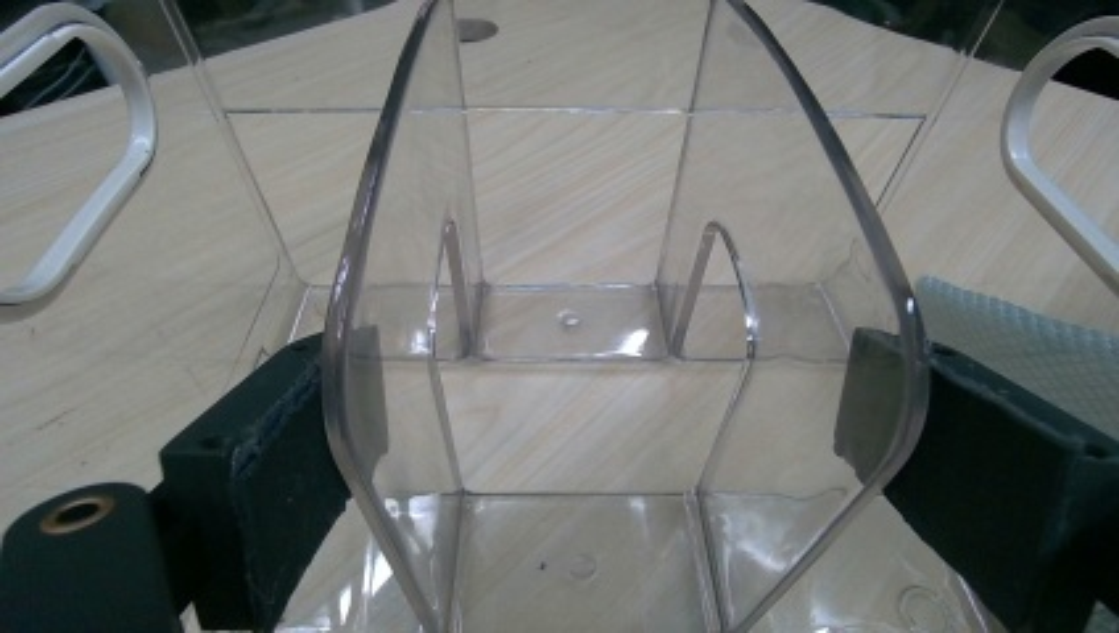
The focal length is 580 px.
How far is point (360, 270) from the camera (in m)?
0.078
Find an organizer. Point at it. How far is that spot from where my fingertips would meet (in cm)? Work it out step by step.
Where the fingertips would meet: at (608, 354), depth ≈ 11.4 cm
Organizer: at (584, 357), depth ≈ 23.3 cm
Forward = object depth − fingertip depth = 23.3 − 11.4 = 11.9 cm
Right of the fingertips ≈ 0.0 cm
Down from the fingertips ≈ 0.9 cm
Total distance = √(forward² + right² + down²) = √(11.9² + 0.0² + 0.9²) = 11.9 cm
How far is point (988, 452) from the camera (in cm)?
6.5
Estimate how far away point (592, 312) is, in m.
0.250
